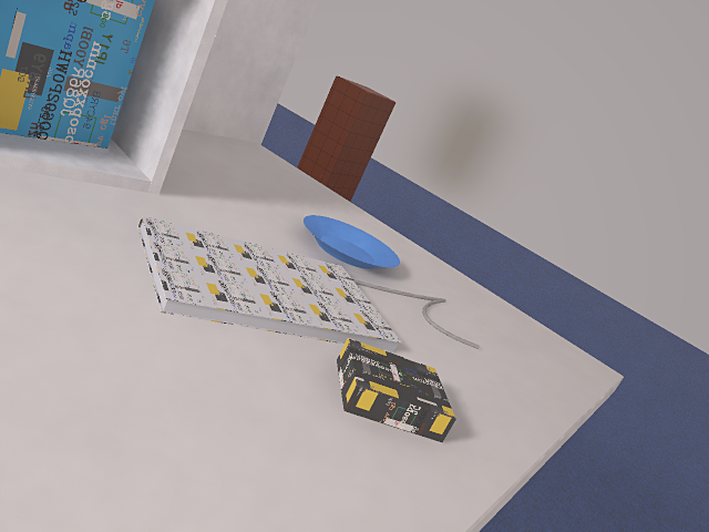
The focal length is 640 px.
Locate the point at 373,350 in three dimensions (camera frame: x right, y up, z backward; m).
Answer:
(0.018, -0.077, -0.578)

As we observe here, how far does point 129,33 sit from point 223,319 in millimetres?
396

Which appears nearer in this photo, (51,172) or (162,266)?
(162,266)

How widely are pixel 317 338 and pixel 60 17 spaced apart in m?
0.44

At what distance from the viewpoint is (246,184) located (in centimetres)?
98.6

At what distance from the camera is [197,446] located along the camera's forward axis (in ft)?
1.32

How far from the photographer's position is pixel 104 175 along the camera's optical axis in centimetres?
72.6

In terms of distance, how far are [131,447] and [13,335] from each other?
0.398 ft

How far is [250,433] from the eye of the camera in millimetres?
438

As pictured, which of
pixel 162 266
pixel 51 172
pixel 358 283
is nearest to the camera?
pixel 162 266

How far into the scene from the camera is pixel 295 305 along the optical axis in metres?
0.62

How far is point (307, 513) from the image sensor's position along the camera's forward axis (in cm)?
39.2

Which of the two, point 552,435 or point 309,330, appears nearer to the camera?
point 309,330

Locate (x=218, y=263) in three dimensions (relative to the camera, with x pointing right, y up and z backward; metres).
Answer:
(-0.135, 0.003, -0.637)

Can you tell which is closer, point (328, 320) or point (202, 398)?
point (202, 398)

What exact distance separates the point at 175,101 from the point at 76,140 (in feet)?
0.44

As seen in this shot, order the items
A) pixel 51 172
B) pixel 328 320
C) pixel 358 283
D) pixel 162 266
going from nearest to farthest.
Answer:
1. pixel 162 266
2. pixel 328 320
3. pixel 51 172
4. pixel 358 283

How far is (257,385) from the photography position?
0.50 m

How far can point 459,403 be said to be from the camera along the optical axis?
61.8cm

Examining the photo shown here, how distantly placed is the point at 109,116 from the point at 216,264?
0.943 feet

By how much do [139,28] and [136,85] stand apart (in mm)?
82

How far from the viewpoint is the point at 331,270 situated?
758 millimetres

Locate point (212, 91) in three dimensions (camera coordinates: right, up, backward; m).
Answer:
(-0.253, 0.310, -1.133)
